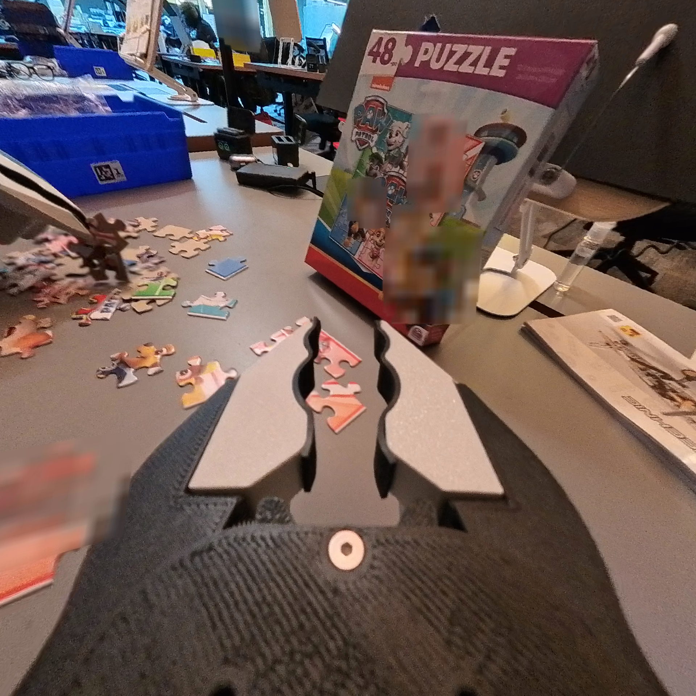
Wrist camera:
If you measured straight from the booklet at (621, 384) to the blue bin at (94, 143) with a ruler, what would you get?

About 733 mm

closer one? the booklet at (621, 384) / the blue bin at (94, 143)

The booklet

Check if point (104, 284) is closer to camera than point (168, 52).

Yes

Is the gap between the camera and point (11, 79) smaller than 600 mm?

No

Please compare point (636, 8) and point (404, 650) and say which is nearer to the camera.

Point (404, 650)

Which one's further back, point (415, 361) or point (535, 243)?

Point (535, 243)

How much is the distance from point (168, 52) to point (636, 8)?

About 5751 mm

